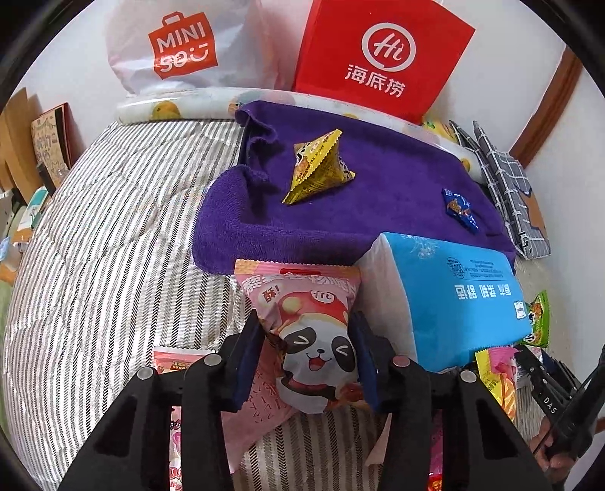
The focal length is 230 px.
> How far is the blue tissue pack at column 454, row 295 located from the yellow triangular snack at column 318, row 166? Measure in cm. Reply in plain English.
Approximately 12.9 centimetres.
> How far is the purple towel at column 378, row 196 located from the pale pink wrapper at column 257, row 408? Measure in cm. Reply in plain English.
Approximately 21.8 centimetres.
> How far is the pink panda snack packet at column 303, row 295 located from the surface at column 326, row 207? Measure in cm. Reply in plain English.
Approximately 11.3 centimetres.
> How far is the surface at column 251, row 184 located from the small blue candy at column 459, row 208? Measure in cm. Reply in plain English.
Approximately 25.8 centimetres.
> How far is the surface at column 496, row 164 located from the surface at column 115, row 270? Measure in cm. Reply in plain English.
Approximately 55.5 centimetres.
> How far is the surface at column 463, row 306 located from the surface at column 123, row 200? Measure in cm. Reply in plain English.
Approximately 27.6 centimetres.
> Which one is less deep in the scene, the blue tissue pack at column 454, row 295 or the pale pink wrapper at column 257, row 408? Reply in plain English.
Pretty sure it's the pale pink wrapper.
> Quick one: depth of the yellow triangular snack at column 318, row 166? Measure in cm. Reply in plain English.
Somewhere near 16.6 centimetres.
